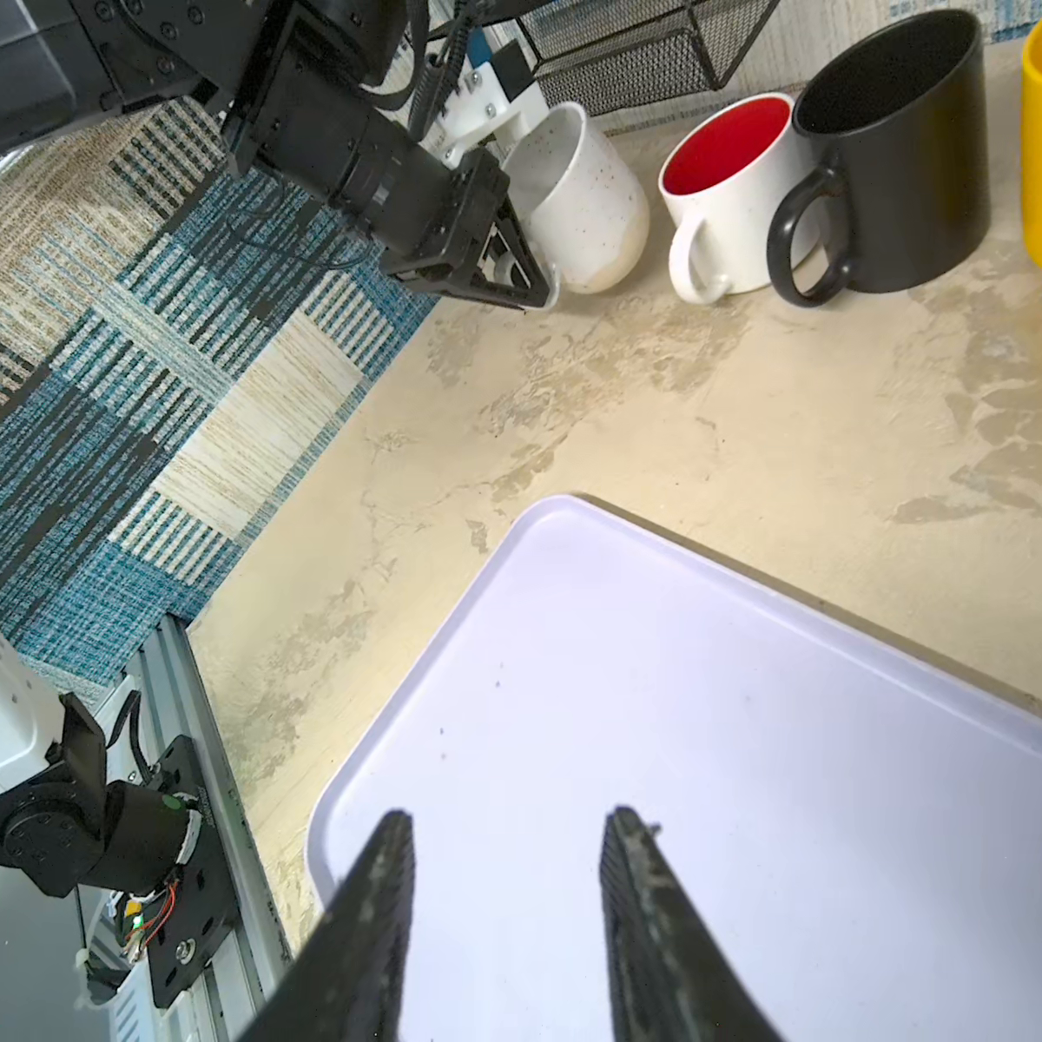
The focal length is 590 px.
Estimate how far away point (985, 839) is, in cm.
19.8
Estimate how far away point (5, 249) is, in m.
0.534
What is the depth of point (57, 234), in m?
0.552
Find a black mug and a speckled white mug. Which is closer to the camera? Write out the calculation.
Black mug: at (902, 222), depth ~ 30.3 cm
Speckled white mug: at (578, 197), depth ~ 38.8 cm
Depths: 30.3 < 38.8
Closer: black mug
